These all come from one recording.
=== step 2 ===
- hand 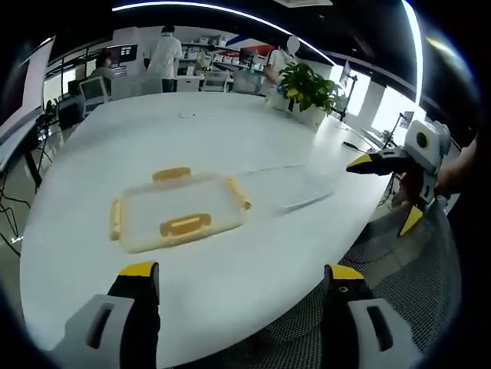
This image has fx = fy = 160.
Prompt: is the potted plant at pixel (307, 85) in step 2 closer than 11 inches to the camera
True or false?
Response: false

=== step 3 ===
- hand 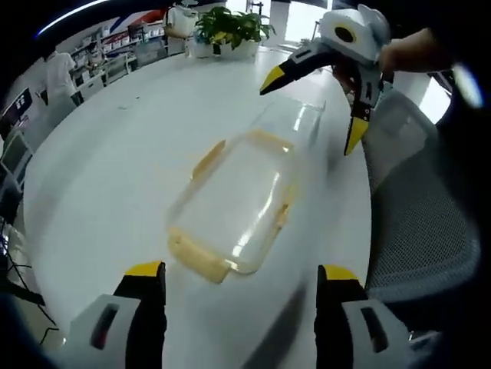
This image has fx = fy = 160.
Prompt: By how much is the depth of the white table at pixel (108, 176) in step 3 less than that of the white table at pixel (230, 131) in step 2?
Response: 10.9 inches

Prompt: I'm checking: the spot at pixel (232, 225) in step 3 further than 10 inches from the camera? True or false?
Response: false

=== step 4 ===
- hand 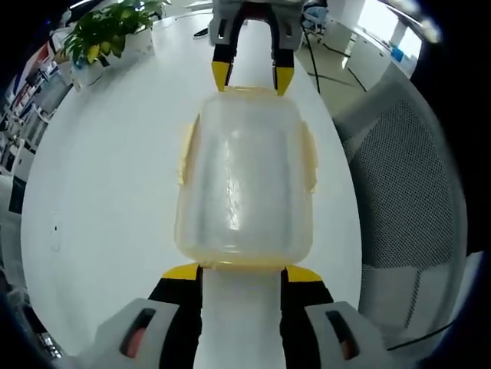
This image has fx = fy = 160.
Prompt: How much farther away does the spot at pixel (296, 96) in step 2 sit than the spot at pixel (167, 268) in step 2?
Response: 20.9 inches

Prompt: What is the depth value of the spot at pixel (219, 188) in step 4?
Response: 6.8 inches

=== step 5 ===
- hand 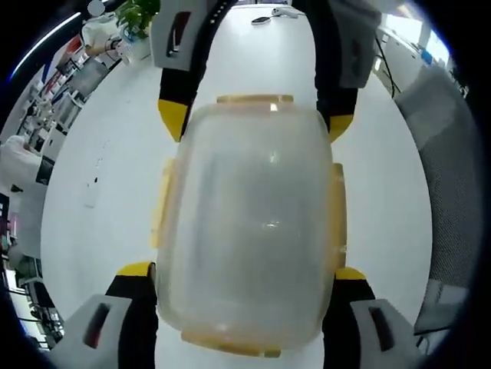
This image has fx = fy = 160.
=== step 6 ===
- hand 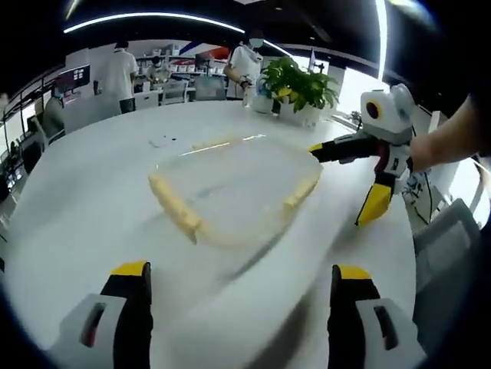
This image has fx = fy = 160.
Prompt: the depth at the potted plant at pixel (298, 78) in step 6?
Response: 21.9 inches

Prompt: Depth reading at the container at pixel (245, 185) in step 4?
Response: 6.9 inches

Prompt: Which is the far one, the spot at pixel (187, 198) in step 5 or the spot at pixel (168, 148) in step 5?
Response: the spot at pixel (168, 148) in step 5

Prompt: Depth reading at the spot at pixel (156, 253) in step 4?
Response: 6.9 inches

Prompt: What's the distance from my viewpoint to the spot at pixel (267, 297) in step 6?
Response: 4.8 inches

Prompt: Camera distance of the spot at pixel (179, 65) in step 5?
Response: 2.5 inches

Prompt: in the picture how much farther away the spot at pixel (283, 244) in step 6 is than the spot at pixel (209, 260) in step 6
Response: 1.2 inches

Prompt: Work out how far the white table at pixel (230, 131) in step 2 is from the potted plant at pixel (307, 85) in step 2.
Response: 21.0 inches

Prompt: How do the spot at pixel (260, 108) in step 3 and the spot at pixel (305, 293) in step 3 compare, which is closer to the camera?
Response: the spot at pixel (305, 293) in step 3

